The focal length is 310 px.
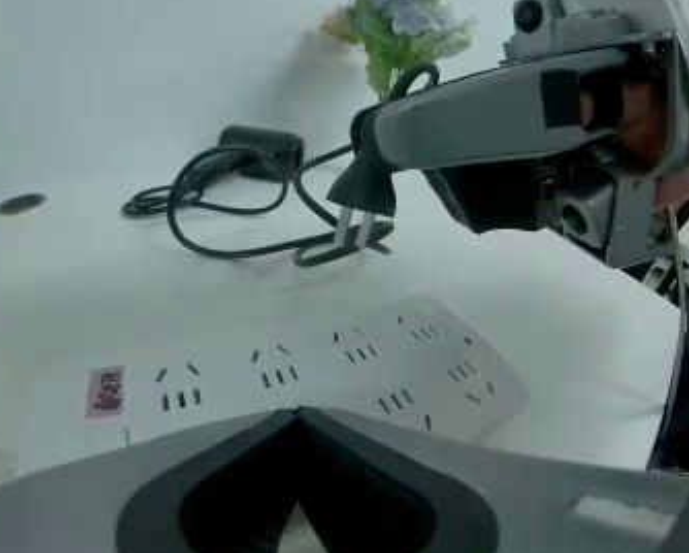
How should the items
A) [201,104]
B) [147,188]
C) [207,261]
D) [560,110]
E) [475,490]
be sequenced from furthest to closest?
1. [201,104]
2. [147,188]
3. [207,261]
4. [560,110]
5. [475,490]

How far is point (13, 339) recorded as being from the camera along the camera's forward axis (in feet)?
0.44

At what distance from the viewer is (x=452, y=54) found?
375mm

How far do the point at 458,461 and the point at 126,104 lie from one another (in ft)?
1.75

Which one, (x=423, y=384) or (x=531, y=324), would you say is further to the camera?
(x=531, y=324)

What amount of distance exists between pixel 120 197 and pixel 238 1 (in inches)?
13.79

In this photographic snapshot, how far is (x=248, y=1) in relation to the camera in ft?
1.19

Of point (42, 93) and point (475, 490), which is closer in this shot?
point (475, 490)

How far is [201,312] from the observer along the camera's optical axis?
0.648 ft

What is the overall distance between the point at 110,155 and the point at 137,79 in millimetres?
125

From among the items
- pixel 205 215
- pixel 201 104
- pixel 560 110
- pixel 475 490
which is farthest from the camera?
pixel 201 104

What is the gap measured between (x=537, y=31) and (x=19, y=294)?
38.0 centimetres

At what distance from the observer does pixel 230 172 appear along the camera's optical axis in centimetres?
41.5

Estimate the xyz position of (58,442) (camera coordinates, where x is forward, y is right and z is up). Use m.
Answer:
(0.086, -0.109, -0.070)

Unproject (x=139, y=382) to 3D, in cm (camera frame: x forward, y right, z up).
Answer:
(12.0, -9.1, -5.0)

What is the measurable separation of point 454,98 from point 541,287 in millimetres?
293

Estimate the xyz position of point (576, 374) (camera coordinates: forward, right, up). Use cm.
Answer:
(21.3, 17.9, -7.7)

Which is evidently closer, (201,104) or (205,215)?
(205,215)

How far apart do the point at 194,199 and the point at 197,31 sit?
27.7 cm

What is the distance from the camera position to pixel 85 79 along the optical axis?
0.970 feet

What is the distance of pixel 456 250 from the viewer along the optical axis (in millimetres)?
351

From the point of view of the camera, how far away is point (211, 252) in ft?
0.83

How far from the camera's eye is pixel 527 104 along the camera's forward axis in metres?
0.09
